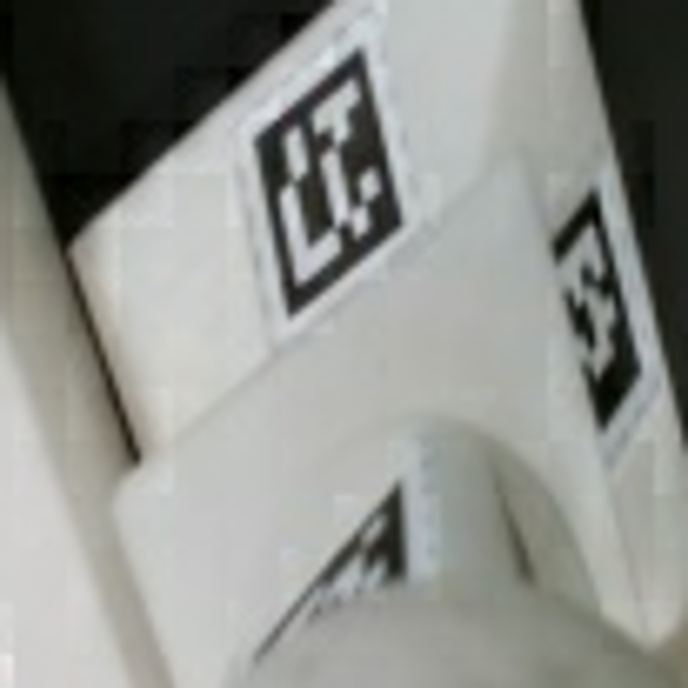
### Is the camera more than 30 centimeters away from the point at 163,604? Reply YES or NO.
NO.

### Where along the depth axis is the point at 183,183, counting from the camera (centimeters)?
17.4 centimeters.

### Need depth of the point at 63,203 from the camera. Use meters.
0.188 meters.

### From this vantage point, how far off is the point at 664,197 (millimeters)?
181 millimeters.

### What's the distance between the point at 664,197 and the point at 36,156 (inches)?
4.3 inches.

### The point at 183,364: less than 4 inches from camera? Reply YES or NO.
NO.

